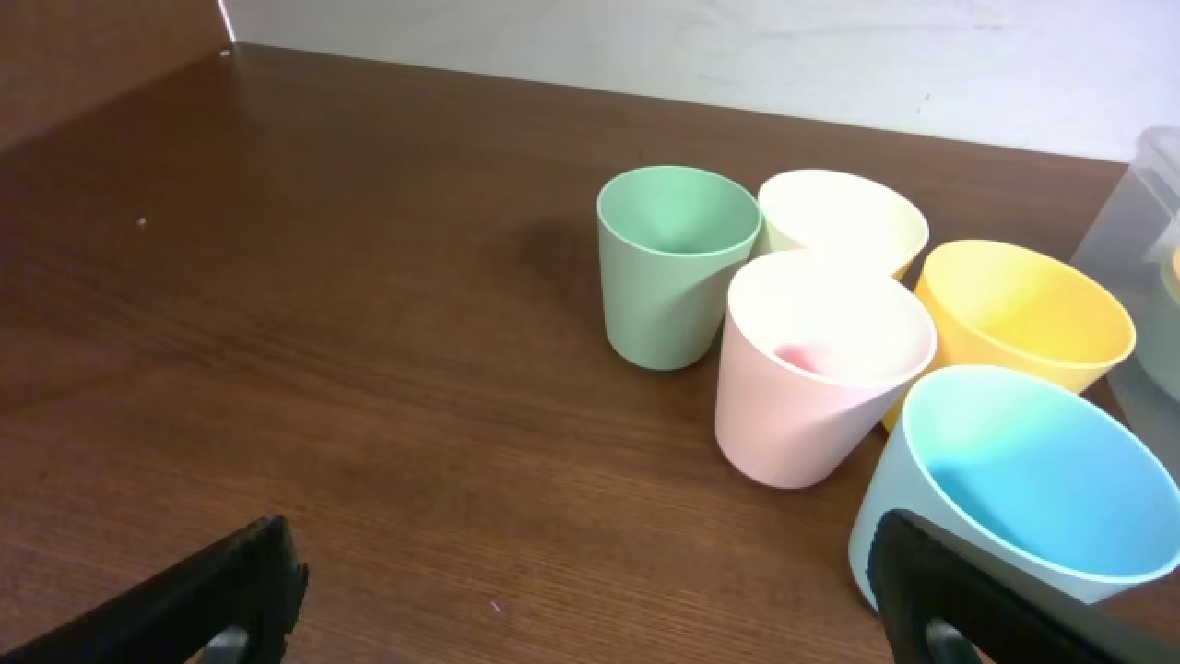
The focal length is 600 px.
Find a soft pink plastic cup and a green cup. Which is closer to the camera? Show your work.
Soft pink plastic cup: pixel (830, 340), depth ≈ 27.0 cm
Green cup: pixel (677, 213), depth ≈ 31.1 cm
Comparison: 27.0 < 31.1
Answer: soft pink plastic cup
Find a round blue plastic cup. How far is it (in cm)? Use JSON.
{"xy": [1014, 463], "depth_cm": 22.0}
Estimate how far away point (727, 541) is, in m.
0.249
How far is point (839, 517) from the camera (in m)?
0.259
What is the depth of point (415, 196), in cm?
43.1
